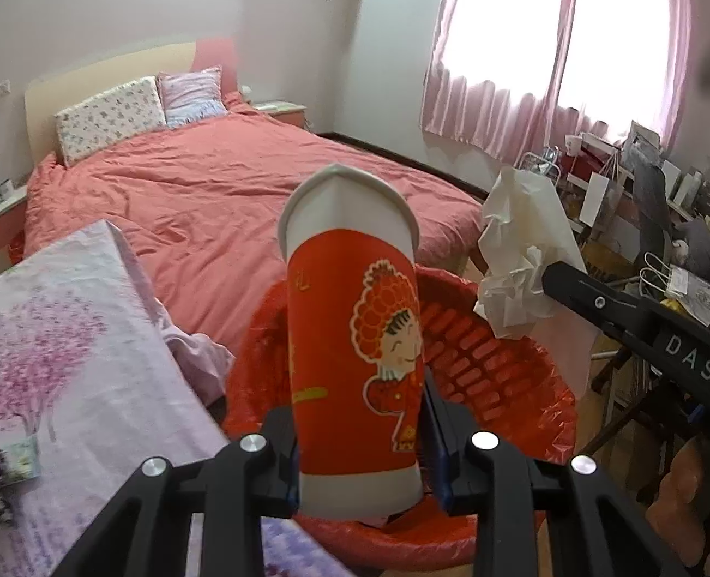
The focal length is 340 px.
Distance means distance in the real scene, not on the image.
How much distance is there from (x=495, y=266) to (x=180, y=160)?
57.76 inches

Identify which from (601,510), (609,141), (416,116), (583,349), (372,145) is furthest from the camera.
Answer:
(372,145)

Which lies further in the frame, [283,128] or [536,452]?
[283,128]

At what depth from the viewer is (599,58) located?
1.217 metres

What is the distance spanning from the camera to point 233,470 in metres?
0.065

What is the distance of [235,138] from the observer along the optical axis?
1.458 meters

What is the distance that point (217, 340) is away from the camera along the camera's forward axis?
555 millimetres

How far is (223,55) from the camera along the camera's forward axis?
178.3cm

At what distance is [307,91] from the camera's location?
8.440 feet

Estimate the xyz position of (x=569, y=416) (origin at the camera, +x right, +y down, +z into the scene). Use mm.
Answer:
(170, 102, 214)

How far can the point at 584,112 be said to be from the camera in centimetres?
145.9

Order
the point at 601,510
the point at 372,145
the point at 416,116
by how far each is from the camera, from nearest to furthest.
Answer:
1. the point at 601,510
2. the point at 416,116
3. the point at 372,145

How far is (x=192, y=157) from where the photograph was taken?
49.86 inches

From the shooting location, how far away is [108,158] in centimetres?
125.9

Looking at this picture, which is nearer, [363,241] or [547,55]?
[363,241]

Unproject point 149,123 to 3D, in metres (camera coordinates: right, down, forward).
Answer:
(-1.197, -0.957, 1.501)

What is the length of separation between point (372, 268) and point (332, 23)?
3202 mm

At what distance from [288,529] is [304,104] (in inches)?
120.80

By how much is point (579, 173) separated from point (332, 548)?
1905 millimetres

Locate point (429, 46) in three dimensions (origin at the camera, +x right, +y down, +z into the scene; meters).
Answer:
(0.538, -1.849, 2.025)

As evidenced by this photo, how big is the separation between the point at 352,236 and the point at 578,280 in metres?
0.113

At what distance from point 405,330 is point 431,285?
0.896ft

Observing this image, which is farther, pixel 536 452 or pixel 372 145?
pixel 372 145
